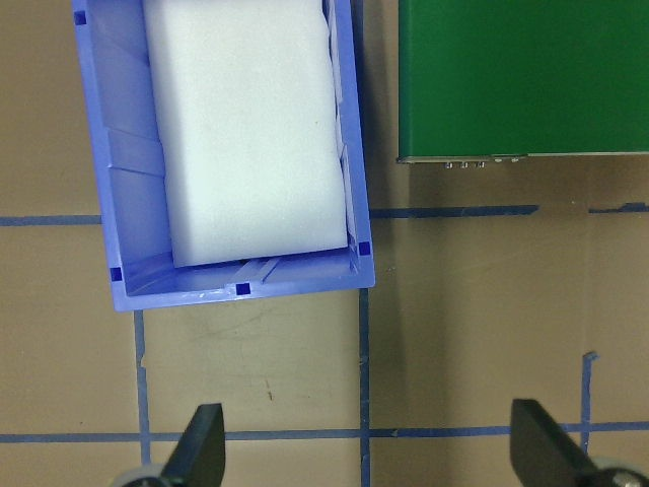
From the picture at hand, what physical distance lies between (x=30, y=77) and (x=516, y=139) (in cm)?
48.4

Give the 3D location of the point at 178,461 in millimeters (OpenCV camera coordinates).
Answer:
(-36, 52, 112)

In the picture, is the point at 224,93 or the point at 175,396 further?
the point at 175,396

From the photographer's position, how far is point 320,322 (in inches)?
19.79

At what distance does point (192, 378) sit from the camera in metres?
0.512

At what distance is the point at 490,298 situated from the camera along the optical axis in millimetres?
497

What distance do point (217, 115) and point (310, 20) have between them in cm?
12.4

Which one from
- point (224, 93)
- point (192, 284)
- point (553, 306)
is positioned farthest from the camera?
point (553, 306)

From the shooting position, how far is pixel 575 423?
1.671 feet

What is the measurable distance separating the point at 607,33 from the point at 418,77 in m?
0.167

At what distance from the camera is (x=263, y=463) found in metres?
0.520

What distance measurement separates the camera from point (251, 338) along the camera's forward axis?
1.660ft

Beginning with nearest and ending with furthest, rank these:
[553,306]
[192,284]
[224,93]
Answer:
[192,284] < [224,93] < [553,306]

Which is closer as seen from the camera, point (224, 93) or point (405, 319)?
point (224, 93)

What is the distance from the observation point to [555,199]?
48.5 centimetres

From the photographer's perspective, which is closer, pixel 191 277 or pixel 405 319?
pixel 191 277

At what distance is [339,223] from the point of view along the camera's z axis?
0.452 metres

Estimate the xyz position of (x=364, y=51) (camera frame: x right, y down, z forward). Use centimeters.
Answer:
(3.6, -19.5, 47.3)

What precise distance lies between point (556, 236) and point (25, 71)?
0.575 meters

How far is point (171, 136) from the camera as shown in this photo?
0.448m

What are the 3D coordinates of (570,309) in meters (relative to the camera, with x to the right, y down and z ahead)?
(0.256, 0.070, 0.497)

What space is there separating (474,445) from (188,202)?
1.308ft

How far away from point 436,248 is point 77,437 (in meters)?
0.447
